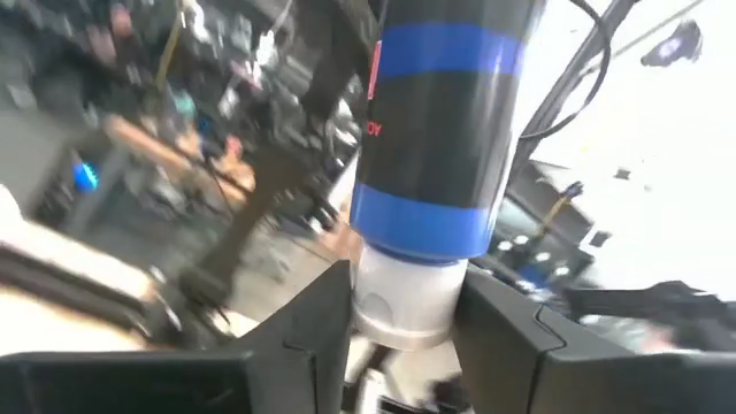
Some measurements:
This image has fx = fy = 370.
depth to the blue bottle located at (x=437, y=137): 0.07 m.
which nearer the spot at pixel (x=438, y=68) or the spot at pixel (x=610, y=119): The spot at pixel (x=438, y=68).
Distance (the blue bottle located at (x=437, y=137), the spot at pixel (x=569, y=160)): 3.52 m.
the spot at pixel (x=690, y=244) depth: 2.64 m.
the spot at pixel (x=690, y=244) → the spot at pixel (x=616, y=179) length: 0.66 m.
spatial distance the spot at pixel (x=438, y=68) to the spot at pixel (x=610, y=119): 3.30 m.
range the spot at pixel (x=618, y=99) to the spot at pixel (x=94, y=213): 3.56 m.
the spot at pixel (x=616, y=179) distance from viewpoint: 2.93 m.
